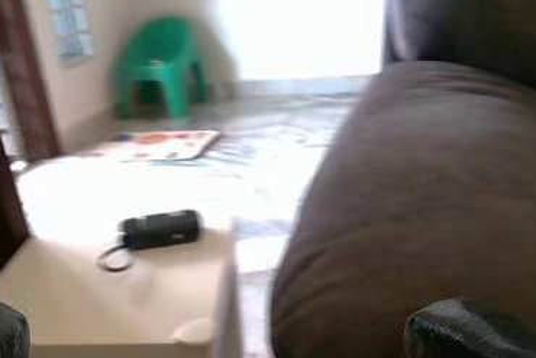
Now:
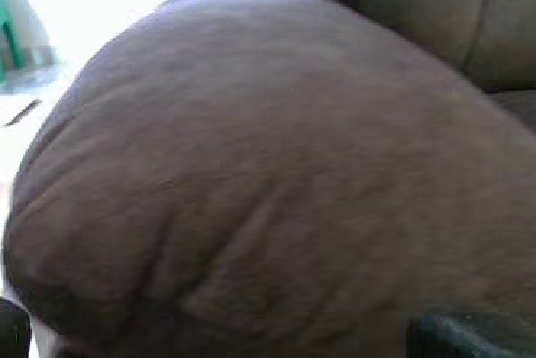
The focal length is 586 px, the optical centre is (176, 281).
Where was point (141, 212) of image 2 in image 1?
[376, 328]
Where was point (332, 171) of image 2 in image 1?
[511, 314]
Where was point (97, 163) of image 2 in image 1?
[347, 291]
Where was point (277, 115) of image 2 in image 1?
[473, 269]
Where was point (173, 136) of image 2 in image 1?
[399, 279]
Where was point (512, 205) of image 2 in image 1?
out of view
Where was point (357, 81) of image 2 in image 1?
out of view
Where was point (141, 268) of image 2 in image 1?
out of view
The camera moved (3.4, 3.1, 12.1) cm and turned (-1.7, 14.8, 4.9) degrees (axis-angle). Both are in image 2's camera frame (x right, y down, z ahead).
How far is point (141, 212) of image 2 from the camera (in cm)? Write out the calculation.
In image 1: (376, 328)
Lens distortion: small
Corrected for the turn = (376, 328) rotated by (1.7, -14.8, -4.9) degrees = (220, 298)
Disparity in y = 298 − 212 = 86 px
Pixels from centre = 298 − 281 = 17 px
Depth = (focal length × move down − pixels from centre × move ahead) / disparity = (586 × 3.1 − 17 × 12.1) / 86 = (1816.6 − 205.7) / 86 = 1610.9 / 86 = 18.7 cm
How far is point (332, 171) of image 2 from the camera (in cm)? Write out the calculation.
In image 1: (511, 314)
Lens distortion: small
Corrected for the turn = (511, 314) rotated by (1.7, -14.8, -4.9) degrees = (333, 274)
Disparity in y = 274 − 171 = 103 px
Pixels from centre = 274 − 281 = -7 px
Depth = (focal length × move down − pixels from centre × move ahead) / disparity = (586 × 3.1 − (-7) × 12.1) / 103 = (1816.6 − (-84.7)) / 103 = 1901.3 / 103 = 18.5 cm
